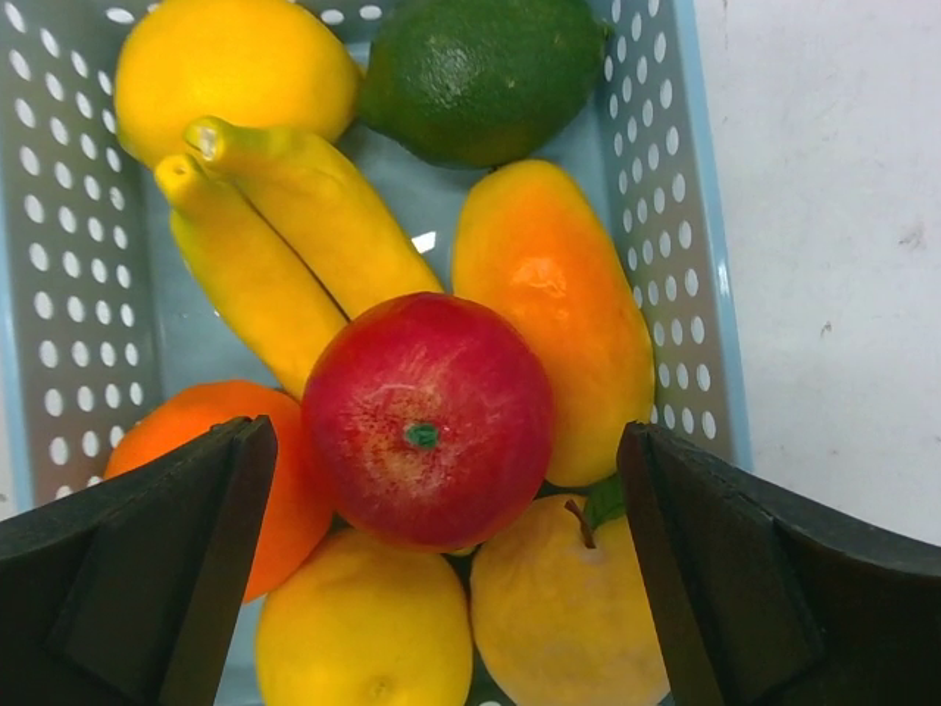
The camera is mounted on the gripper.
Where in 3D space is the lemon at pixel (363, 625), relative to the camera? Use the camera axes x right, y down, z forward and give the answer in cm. (-2.8, 8.3, 19.3)
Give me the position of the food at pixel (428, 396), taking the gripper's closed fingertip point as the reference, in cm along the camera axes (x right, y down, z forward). (-0.4, -0.7, 1.1)
